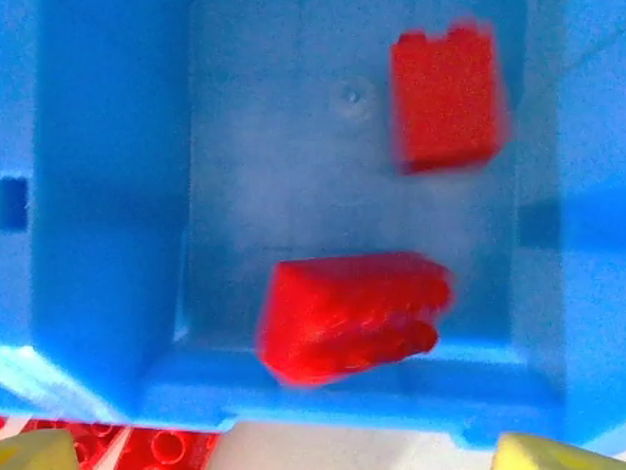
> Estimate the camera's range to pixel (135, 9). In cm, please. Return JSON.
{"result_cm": 16.5}
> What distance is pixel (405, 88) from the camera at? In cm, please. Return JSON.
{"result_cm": 19.3}
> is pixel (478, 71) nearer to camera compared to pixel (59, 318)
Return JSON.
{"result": false}
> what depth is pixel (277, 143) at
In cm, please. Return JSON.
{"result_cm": 21.9}
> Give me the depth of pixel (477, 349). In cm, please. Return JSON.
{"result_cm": 21.4}
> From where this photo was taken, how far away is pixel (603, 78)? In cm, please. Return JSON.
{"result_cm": 15.3}
